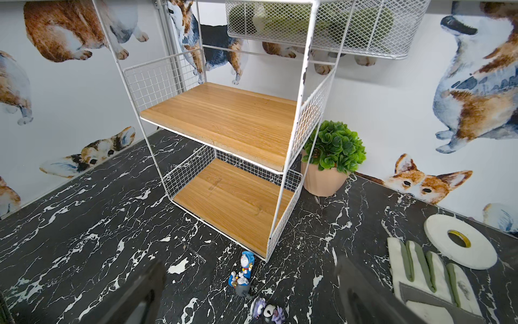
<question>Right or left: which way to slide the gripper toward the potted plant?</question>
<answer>right</answer>
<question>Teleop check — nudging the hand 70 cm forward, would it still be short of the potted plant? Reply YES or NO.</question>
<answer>NO</answer>
